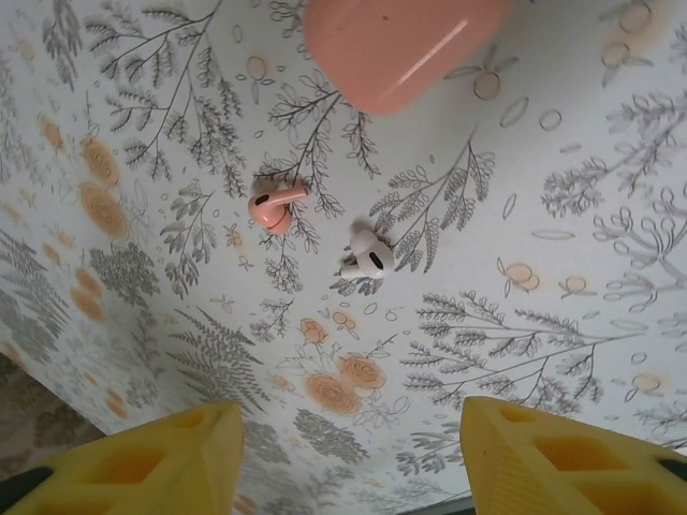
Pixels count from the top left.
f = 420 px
**Question:** Based on this photo, what's the distance between pixel [144, 261] and pixel [371, 275]? Answer in mm. Leave out the unit.
**Answer:** 187

**Question:** How far into the scene is pixel [60, 309], counting from the camera? Answer in mm. Leave out the unit.
**Answer:** 415

**Question:** distance from camera to pixel [144, 261]? Answer in mm. Leave out the unit.
**Answer:** 290

**Question:** So how far away from us is pixel [410, 299] in this picture? Answer in mm. Leave out the unit.
**Answer:** 201

**Question:** please estimate depth for pixel [371, 275]
Answer in mm. Leave out the unit.
**Answer:** 180

